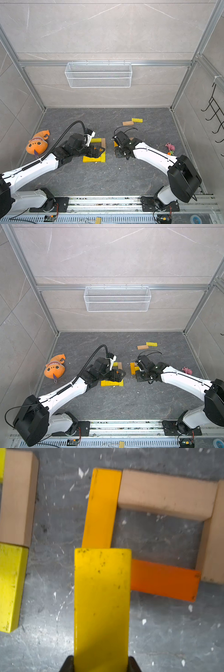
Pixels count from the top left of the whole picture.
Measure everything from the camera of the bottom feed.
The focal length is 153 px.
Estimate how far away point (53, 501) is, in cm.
17.3
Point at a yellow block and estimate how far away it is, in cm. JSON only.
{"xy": [100, 604], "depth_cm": 7.9}
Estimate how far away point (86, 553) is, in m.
0.078
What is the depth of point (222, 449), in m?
0.156
